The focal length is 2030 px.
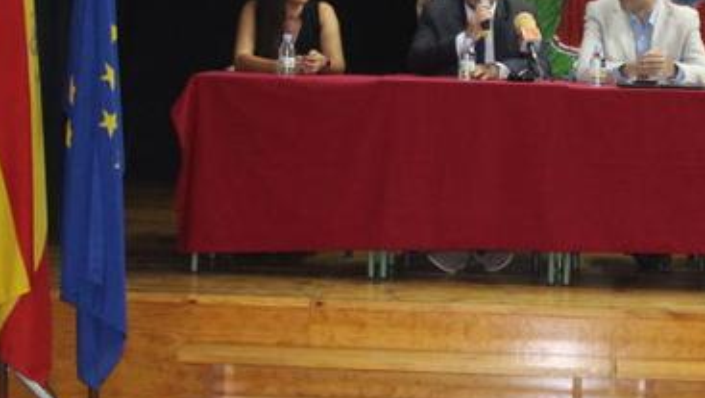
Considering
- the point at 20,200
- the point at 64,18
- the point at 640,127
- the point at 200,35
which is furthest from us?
the point at 200,35

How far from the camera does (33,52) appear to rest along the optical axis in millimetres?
5636

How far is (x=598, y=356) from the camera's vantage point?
6271 mm

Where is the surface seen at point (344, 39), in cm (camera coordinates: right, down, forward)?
(-4, -80, 1031)

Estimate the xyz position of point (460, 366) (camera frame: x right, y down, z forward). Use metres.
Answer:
(0.33, 0.51, 6.15)

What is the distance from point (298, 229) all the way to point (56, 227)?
5.56 ft

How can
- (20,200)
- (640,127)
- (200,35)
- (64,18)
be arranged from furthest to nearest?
(200,35) > (64,18) > (640,127) > (20,200)

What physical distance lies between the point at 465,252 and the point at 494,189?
47 cm

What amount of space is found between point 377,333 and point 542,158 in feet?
2.72

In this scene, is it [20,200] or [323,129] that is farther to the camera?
[323,129]

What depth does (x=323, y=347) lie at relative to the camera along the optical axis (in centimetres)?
636

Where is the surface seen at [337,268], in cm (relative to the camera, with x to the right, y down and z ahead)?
(-5, 24, 714)

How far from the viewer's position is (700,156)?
662cm

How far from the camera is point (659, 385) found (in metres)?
6.18

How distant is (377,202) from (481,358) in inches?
28.9

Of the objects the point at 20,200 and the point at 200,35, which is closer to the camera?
the point at 20,200

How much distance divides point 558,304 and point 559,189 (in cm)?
46

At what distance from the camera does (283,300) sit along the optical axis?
251 inches

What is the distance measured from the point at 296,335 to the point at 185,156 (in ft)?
2.42

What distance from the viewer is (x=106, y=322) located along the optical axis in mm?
5932

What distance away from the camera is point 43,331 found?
575cm

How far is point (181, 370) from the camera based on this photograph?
6351 millimetres
